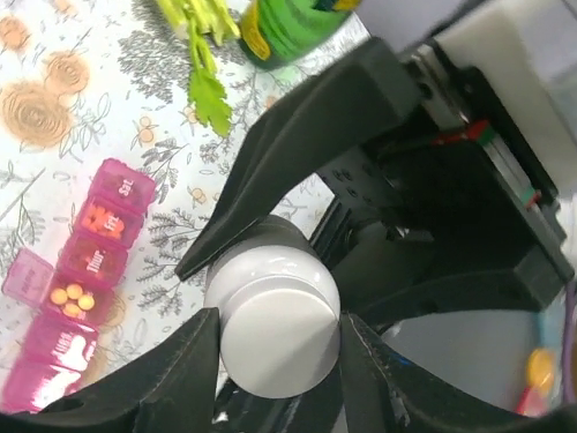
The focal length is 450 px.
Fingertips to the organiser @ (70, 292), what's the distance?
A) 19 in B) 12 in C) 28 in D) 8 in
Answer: D)
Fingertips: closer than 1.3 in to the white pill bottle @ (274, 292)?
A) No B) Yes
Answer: B)
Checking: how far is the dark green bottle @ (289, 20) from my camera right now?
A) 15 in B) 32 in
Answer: A)
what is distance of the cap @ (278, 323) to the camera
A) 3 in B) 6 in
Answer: B)
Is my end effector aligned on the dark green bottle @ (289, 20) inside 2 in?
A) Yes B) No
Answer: A)
